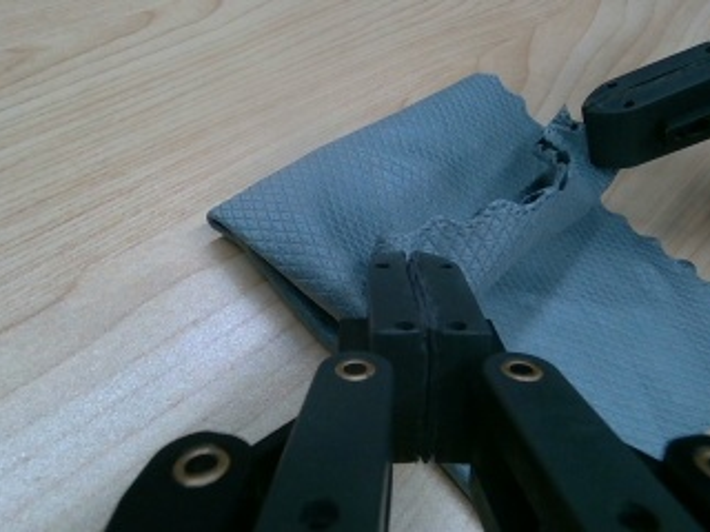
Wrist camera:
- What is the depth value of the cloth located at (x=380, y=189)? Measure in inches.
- 5.3 in from the camera.
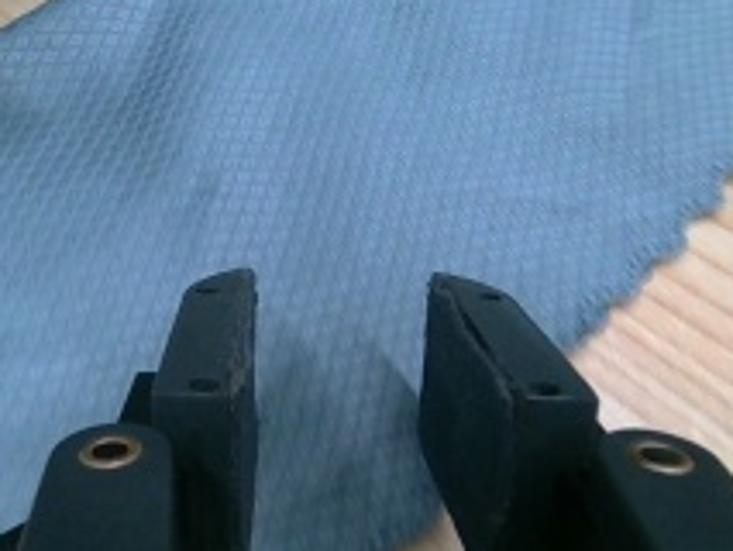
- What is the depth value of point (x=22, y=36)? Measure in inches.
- 5.7 in from the camera.
